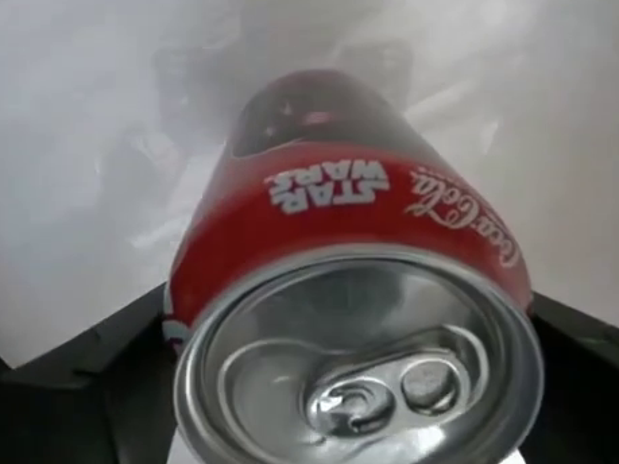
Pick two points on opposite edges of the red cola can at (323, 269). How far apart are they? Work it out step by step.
Physical span: about 6.3 cm
Endpoints: (173, 269), (525, 269)
Span in pixels = 525 - 173 = 352 px
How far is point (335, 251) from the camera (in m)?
0.065
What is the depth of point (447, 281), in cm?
7.0
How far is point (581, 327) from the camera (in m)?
0.079
